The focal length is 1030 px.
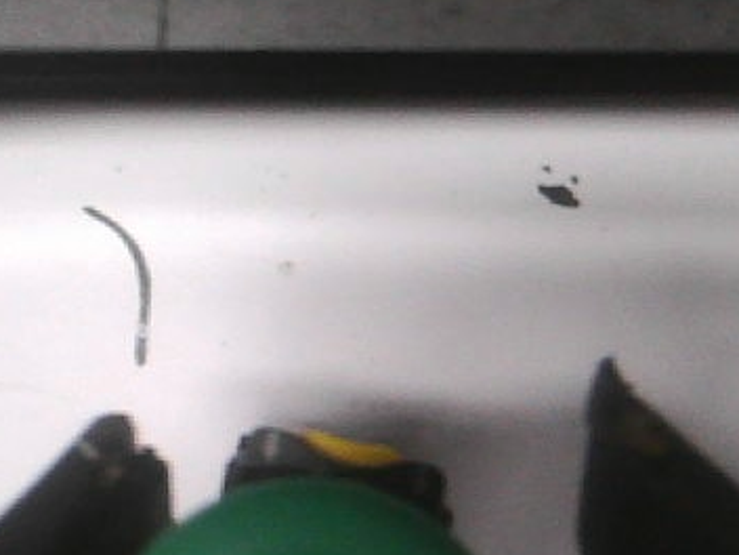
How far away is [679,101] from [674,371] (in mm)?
44

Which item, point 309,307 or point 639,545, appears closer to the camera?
point 639,545

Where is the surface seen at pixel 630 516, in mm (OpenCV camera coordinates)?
(24, 22, 99)

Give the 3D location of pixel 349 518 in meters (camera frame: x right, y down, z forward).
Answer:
(-0.002, 0.021, 0.092)

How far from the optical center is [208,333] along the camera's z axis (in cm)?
17.1

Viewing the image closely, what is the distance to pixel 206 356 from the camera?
0.170 meters

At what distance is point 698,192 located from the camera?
17.1 centimetres

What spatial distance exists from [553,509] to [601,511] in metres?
0.058

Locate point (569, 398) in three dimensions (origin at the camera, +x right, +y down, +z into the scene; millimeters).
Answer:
(32, 19, 167)

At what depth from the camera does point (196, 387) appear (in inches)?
6.68

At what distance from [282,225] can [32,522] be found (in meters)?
0.090

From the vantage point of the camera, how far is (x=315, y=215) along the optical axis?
173 mm

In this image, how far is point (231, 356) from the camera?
0.170 meters

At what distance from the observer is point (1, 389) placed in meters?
0.171

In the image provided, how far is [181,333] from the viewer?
0.171 metres

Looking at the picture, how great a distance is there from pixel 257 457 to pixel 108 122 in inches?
3.12

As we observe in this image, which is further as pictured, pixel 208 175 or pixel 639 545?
pixel 208 175

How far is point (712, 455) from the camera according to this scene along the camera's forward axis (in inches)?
6.52

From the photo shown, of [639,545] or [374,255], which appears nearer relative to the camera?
[639,545]

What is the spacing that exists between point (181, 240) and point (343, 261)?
2.7cm

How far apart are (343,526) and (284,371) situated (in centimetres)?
7.9
